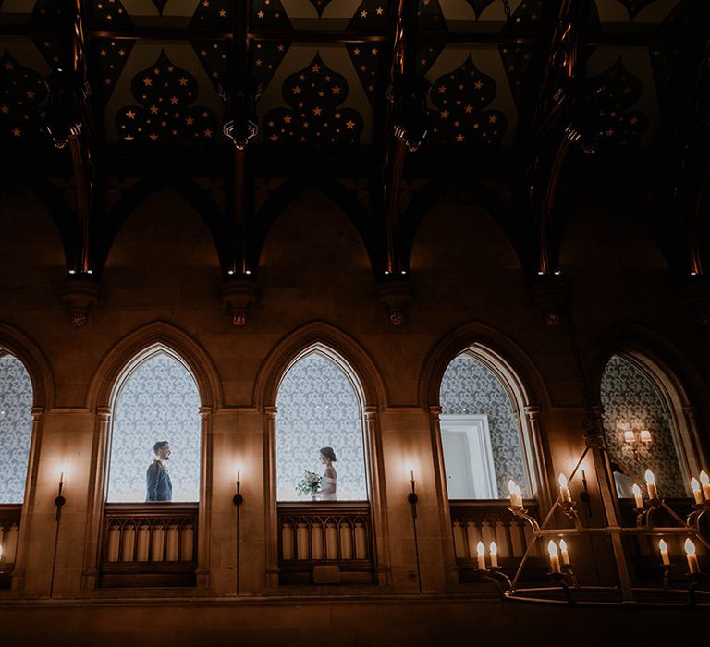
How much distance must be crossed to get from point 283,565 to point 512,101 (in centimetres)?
764

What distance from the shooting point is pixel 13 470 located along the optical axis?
32.5ft

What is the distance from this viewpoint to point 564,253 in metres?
11.3

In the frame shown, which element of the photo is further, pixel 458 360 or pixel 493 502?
pixel 458 360

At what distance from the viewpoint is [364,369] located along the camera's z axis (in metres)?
10.2

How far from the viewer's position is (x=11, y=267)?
10406 mm

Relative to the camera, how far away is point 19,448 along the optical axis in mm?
10062

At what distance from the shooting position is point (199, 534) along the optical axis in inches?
359

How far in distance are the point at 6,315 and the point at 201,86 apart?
14.4ft

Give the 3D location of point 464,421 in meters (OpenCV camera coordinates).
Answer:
(1.82, 1.62, 11.56)

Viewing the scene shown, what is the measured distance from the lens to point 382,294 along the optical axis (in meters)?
10.4

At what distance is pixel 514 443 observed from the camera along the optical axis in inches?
434

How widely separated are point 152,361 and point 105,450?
1.81 m

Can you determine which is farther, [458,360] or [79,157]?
[458,360]

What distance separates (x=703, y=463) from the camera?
1012cm

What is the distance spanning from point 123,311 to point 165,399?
58.6 inches

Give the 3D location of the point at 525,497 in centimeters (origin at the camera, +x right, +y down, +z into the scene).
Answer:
(249, 254, 1012)

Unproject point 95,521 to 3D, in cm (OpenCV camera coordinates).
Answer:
(-340, 260, 910)

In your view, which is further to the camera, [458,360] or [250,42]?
[458,360]

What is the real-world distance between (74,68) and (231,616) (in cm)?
707

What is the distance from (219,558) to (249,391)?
89.6 inches
